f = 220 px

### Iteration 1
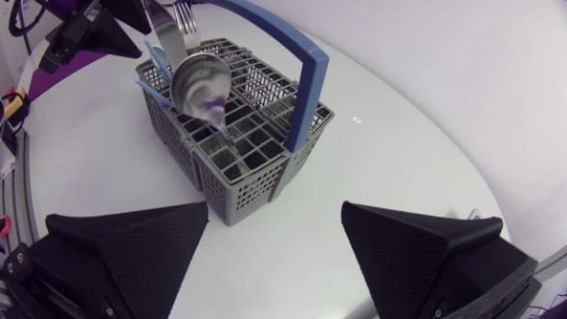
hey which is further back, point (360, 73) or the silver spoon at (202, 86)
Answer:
Point (360, 73)
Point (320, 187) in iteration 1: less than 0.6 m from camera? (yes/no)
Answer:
Yes

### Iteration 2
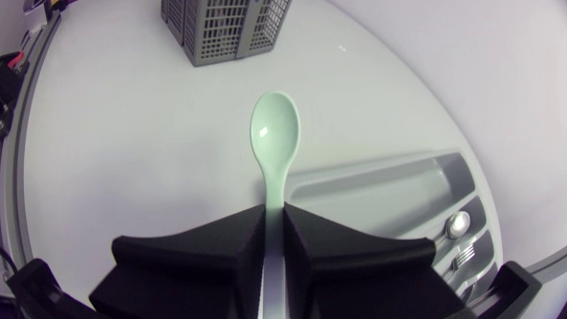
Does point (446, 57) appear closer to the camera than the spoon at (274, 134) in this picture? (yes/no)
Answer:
No
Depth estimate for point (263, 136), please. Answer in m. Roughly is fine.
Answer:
0.10 m

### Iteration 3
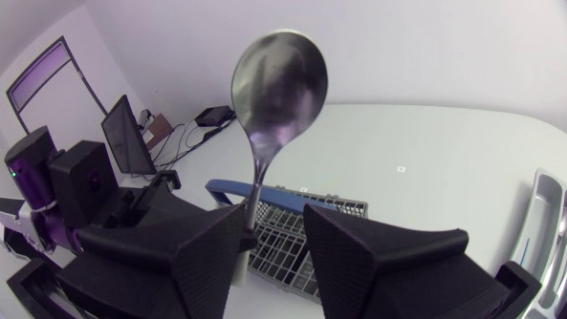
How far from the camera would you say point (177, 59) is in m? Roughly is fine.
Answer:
1.11 m
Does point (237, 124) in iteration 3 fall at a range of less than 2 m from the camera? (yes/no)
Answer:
Yes

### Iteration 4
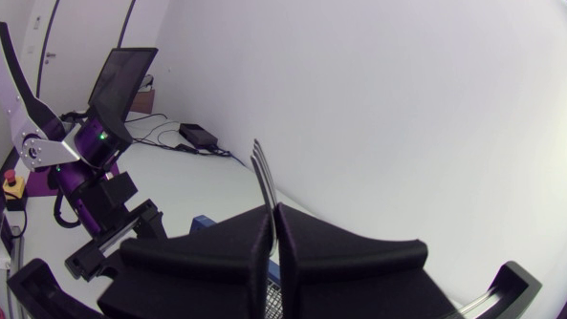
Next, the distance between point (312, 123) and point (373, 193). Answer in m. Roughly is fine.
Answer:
0.33 m
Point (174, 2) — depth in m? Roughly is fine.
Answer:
1.70 m
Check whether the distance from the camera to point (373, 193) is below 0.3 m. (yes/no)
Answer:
No

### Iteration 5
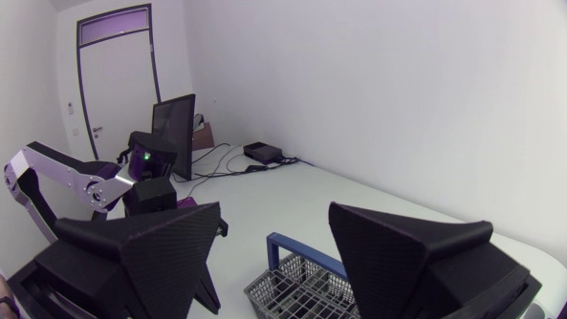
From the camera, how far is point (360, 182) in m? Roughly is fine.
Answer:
0.85 m
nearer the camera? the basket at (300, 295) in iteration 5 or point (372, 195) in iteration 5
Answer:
The basket at (300, 295) in iteration 5
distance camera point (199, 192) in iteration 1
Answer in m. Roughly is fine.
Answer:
0.27 m
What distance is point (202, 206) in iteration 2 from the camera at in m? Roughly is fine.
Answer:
0.19 m
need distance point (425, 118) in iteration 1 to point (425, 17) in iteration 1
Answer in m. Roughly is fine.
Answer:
0.30 m
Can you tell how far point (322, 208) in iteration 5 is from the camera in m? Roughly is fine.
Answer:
0.72 m
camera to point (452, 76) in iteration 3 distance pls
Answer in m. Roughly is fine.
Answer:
0.43 m
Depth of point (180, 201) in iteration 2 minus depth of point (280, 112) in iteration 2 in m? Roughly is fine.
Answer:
0.08 m
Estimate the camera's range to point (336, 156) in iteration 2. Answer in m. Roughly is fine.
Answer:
0.27 m
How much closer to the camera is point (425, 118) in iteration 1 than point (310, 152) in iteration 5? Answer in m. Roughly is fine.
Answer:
0.52 m
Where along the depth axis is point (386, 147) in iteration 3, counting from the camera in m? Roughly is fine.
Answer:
0.50 m
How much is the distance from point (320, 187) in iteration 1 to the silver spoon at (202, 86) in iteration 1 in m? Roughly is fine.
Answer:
0.24 m
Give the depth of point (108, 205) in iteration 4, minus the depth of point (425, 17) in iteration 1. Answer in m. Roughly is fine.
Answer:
-0.25 m
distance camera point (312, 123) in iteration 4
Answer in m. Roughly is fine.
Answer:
0.78 m
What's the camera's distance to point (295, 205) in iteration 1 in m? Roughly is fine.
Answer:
0.30 m
